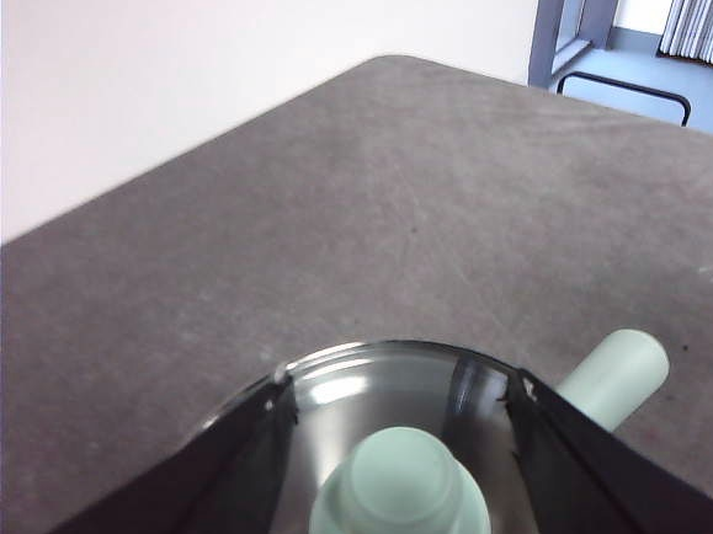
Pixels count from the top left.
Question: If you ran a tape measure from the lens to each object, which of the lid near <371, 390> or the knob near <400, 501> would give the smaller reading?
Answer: the knob

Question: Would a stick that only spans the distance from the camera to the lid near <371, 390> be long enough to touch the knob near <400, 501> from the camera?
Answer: yes

